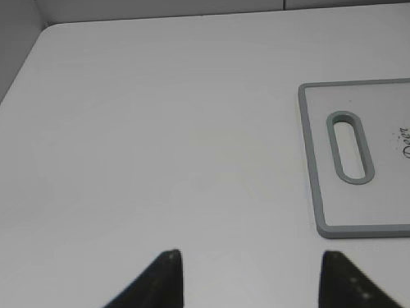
The off-center distance of the board at x=315, y=169 from the gripper centerline is 7.4 centimetres to the right.
For the fingertips to be even with the board at x=315, y=169, the arm must advance 30.8 centimetres.
